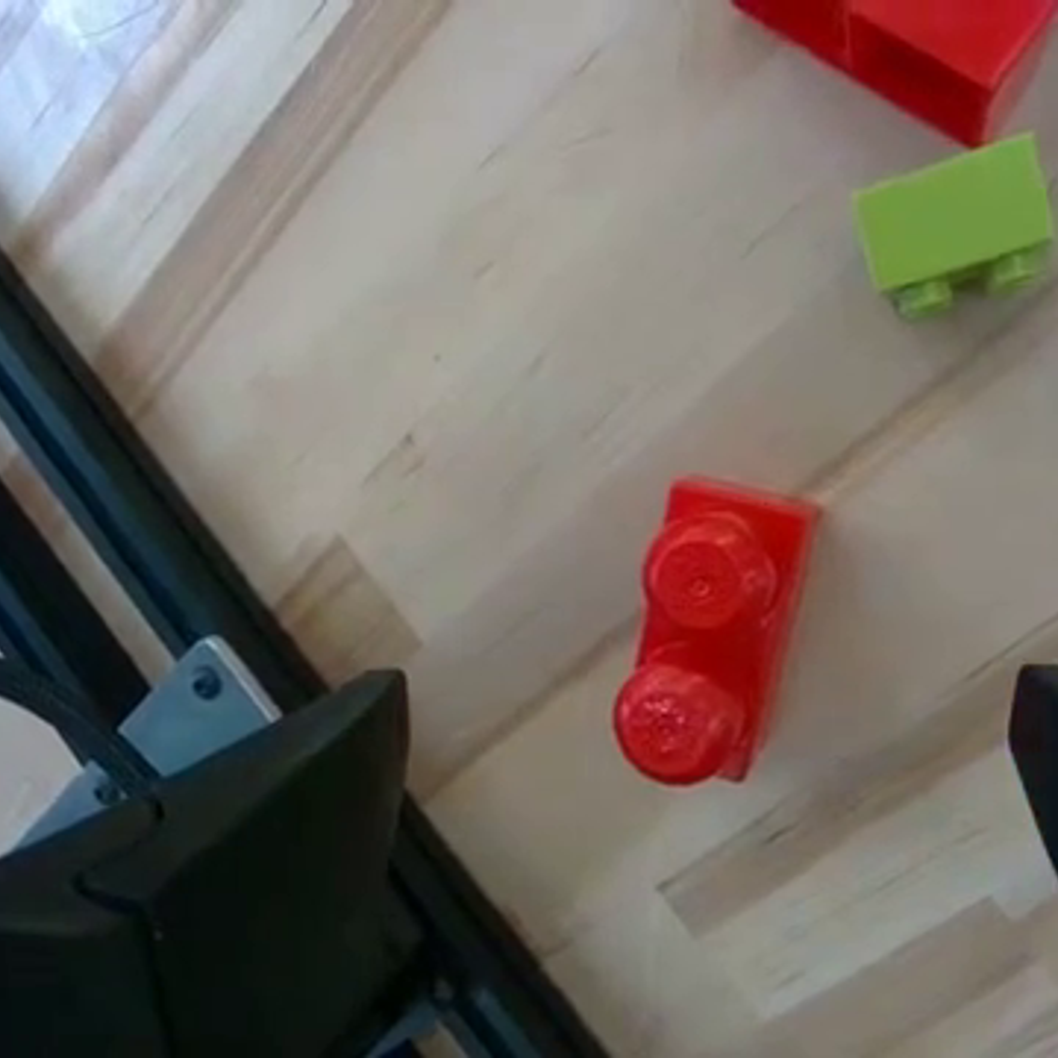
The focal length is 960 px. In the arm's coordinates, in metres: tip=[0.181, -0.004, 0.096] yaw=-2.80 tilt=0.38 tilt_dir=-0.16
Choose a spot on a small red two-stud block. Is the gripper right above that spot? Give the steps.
Small red two-stud block: pixel (709, 636)
Going straight down, the gripper lands at: (842, 540)
Offset right in the image ~ -0.023 m
Offset up in the image ~ -0.017 m
Image right, in the arm's axes = (cos(yaw), sin(yaw)) = (cos(-2.80), sin(-2.80)) = (-0.942, -0.335)
Image up, in the arm's axes = (-sin(yaw), cos(yaw)) = (0.335, -0.942)
Move = offset right * image right + offset up * image up = -0.023 * (-0.942, -0.335) + (-0.017) * (0.335, -0.942) = (0.016, 0.024) m
Target = tip + move = (0.181, -0.004) + (0.016, 0.024) = (0.197, 0.020) m
Length of the move = sqrt(0.016**2 + 0.024**2) = 0.029 m
Lined up (within 0.02 m)? 0.029 >= 0.02, so no
